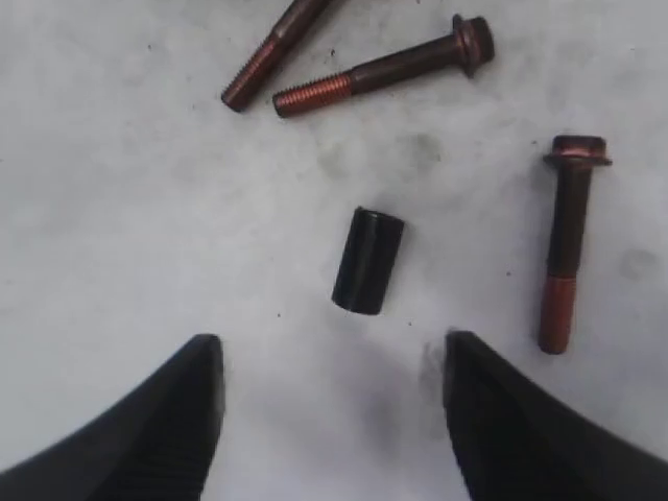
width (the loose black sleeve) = 18 mm
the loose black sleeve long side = 35 mm
